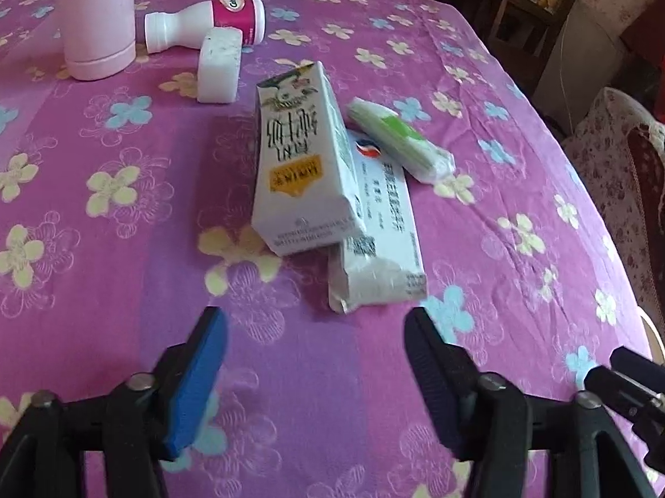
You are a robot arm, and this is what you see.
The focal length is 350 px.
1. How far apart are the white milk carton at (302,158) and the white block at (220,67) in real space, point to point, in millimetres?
113
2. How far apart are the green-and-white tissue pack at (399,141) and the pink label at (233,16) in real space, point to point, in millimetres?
184
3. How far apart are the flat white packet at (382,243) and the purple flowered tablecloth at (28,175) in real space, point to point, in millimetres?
230
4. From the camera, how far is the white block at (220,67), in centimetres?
22.3
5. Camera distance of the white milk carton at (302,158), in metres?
0.169
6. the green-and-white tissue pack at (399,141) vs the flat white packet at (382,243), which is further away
green-and-white tissue pack
